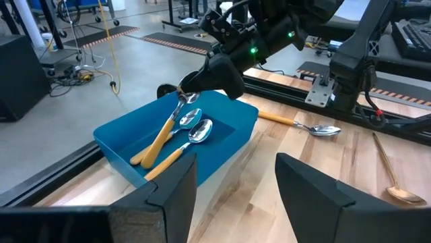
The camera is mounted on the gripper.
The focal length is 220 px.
> For alignment with the orange-handled spoon seen at (x=162, y=132), what lateral step should the arm take? Answer in a sentence.
I'd say 11.2 cm to the left.
> how much further does the gripper need to advance to be level with the orange-handled spoon seen at (x=162, y=132)
Tell me briefly.
About 27.2 cm along the axis.
